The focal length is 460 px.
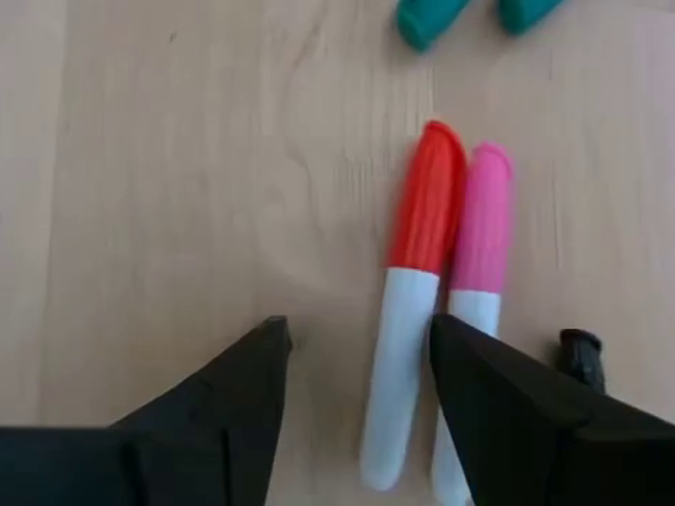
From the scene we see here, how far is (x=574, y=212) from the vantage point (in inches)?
4.93

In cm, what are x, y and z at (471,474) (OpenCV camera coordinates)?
(2.5, 4.1, 8.6)

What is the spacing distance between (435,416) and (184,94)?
9.6 centimetres

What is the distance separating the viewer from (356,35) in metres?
0.12

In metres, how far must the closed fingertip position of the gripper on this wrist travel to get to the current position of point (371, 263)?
0.02

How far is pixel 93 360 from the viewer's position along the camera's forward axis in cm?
9.2

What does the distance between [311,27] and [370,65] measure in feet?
0.06

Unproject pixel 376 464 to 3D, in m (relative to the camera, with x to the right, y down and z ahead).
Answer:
(0.008, 0.047, 0.101)

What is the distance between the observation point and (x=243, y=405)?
6.6 cm

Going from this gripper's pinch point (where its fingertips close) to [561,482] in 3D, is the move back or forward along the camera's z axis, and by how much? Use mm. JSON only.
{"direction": "back", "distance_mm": 49}

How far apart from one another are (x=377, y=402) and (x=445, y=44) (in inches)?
3.65

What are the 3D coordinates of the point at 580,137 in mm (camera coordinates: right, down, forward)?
(67, -32, 128)

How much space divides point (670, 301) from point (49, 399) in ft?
0.52

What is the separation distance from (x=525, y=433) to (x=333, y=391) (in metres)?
0.05

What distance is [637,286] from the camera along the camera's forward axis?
0.420 feet

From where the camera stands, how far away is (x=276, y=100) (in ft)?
0.35

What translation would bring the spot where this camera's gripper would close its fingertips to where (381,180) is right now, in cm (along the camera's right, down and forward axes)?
(0.7, -3.7, 0.3)

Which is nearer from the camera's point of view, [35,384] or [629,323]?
[35,384]

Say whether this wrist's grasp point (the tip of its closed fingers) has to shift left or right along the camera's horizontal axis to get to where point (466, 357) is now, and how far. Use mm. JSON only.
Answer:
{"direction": "right", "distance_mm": 20}

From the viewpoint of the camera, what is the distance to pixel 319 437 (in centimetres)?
10.2

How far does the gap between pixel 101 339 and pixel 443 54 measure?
108mm

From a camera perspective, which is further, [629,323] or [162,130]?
[629,323]

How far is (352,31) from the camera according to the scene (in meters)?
0.12

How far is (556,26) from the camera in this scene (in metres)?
0.13

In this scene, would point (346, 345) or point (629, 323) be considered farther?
point (629, 323)
